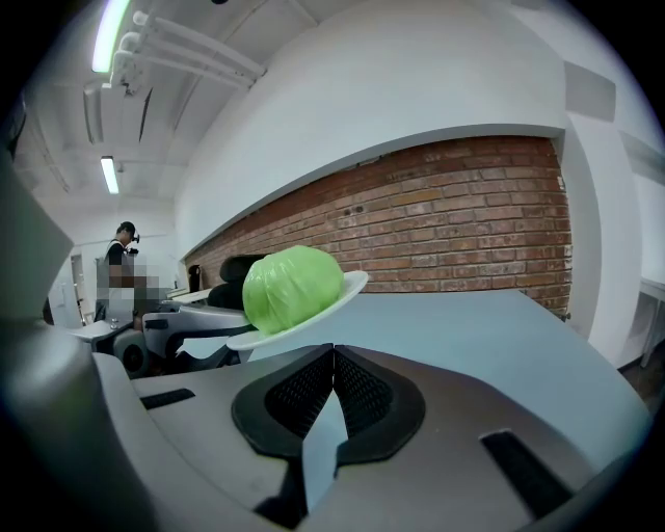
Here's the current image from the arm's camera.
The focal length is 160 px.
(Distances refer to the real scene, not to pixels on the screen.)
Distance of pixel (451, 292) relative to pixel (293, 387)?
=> ~74.9 centimetres
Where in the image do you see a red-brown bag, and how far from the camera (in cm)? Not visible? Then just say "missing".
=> missing
